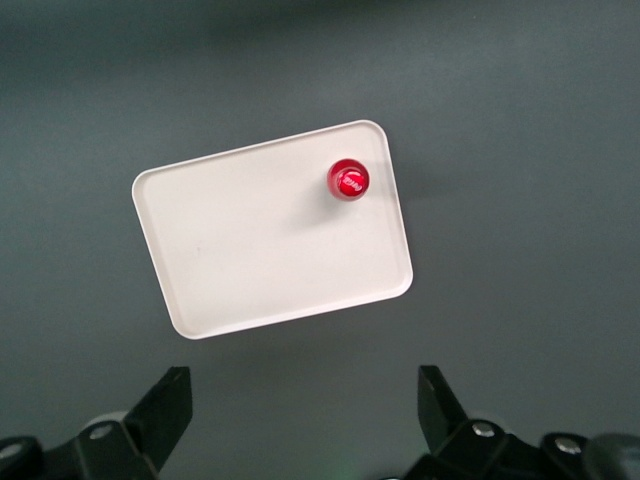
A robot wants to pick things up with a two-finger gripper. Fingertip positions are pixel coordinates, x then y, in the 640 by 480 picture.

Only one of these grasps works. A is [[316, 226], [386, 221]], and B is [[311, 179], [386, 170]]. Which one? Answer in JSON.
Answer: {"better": "B", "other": "misses"}

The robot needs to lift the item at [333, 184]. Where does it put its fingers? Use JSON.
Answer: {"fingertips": [[342, 209], [353, 151]]}

